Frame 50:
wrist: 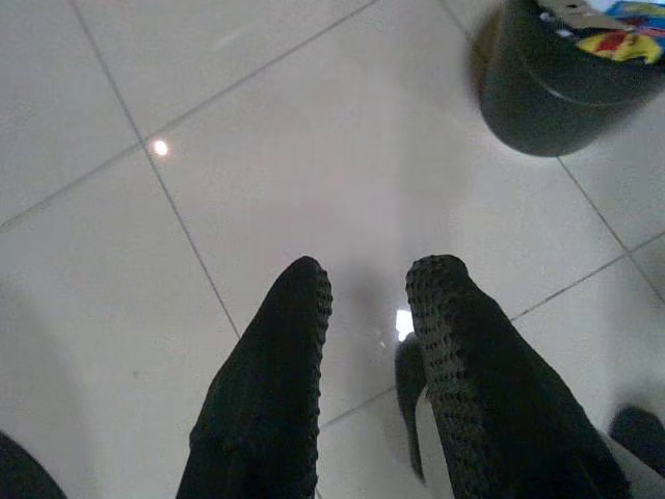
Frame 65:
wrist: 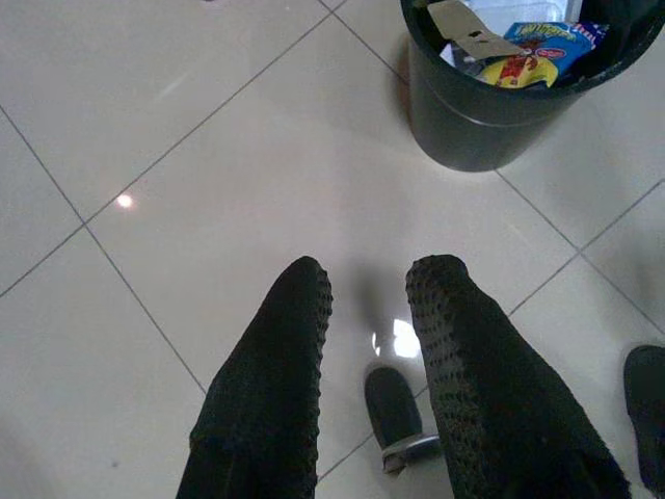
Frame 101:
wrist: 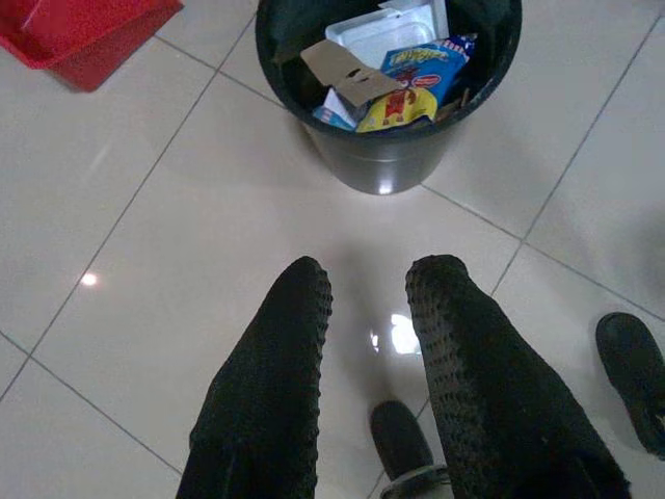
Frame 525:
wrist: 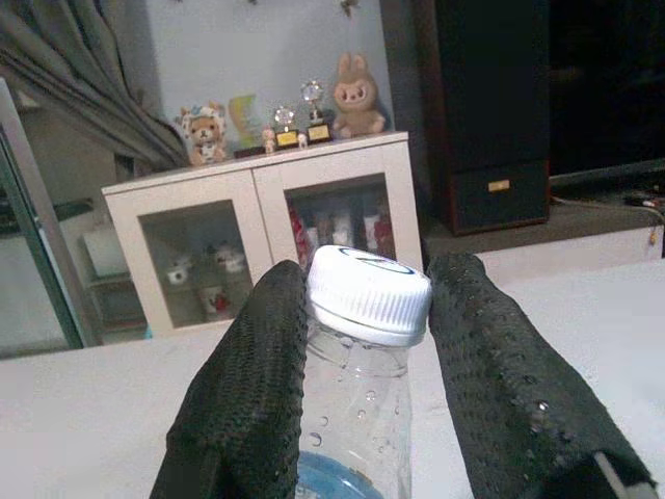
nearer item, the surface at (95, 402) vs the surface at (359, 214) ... the surface at (95, 402)
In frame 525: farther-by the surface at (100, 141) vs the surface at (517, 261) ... 0.165 m
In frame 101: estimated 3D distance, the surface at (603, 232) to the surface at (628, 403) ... 0.239 m
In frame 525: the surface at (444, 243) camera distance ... 1.019 m
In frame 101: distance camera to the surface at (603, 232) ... 0.612 m
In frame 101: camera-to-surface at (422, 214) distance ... 0.644 m
